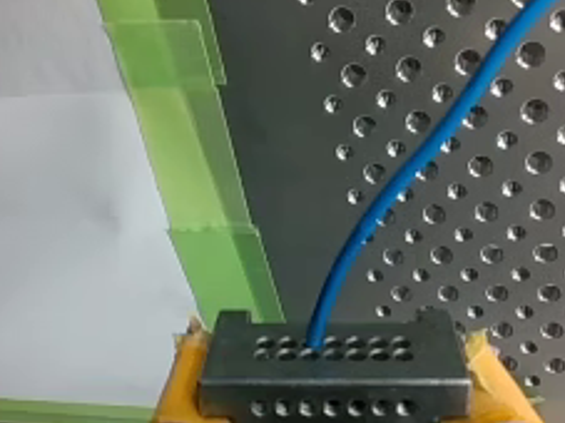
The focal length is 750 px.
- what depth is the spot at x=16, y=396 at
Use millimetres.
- 479 millimetres
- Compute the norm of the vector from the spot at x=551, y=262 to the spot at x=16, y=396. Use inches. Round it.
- 14 inches
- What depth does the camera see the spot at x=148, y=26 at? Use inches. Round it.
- 11 inches
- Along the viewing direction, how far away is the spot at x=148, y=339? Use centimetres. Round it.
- 40 centimetres
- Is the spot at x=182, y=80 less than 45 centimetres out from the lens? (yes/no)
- Yes
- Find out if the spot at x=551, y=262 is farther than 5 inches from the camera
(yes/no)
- Yes
